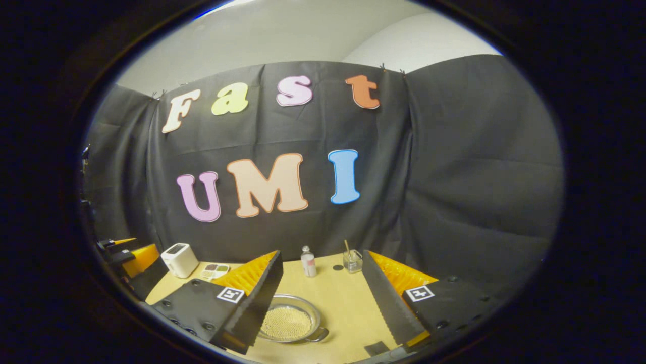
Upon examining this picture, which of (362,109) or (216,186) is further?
(362,109)

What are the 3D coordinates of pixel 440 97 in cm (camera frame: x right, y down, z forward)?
(66.7, -57.4, 61.2)

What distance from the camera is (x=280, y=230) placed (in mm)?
813

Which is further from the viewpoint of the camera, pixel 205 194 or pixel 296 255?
pixel 296 255

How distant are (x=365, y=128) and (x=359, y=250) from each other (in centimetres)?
85.1

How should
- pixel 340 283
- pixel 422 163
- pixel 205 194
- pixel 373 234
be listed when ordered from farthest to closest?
pixel 373 234 → pixel 422 163 → pixel 205 194 → pixel 340 283

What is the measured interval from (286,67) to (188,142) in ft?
2.482

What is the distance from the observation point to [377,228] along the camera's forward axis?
0.960 metres

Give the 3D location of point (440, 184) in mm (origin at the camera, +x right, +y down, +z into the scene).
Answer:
(628, -13, 711)

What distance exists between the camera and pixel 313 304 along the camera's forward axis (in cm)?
47.5

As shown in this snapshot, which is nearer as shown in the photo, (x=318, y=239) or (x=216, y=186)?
(x=216, y=186)

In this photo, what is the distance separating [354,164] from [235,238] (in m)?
0.814

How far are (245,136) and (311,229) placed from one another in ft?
2.153

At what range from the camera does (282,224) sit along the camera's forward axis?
81.2cm

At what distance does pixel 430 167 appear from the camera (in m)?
0.785

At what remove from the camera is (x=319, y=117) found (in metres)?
0.809

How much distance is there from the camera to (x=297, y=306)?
18.16 inches

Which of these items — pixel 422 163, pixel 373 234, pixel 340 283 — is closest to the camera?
pixel 340 283

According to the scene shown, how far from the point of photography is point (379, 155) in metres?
0.917

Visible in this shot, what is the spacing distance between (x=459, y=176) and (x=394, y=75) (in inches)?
35.51

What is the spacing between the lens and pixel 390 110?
2.919 feet

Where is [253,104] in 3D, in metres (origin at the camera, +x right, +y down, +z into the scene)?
(-0.379, -0.498, 0.710)

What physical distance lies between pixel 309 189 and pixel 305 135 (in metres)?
0.319
